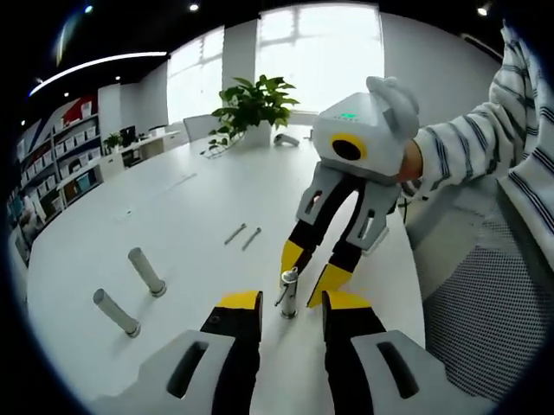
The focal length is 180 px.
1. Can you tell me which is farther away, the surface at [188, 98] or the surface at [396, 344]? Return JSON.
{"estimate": "surface at [188, 98]"}
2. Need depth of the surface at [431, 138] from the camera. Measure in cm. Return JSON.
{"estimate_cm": 14.3}
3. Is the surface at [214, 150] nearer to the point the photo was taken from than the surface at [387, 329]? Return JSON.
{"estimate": false}
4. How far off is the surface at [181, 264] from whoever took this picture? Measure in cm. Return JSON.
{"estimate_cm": 21.4}
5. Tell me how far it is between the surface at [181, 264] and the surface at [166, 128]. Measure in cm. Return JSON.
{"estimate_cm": 446.5}
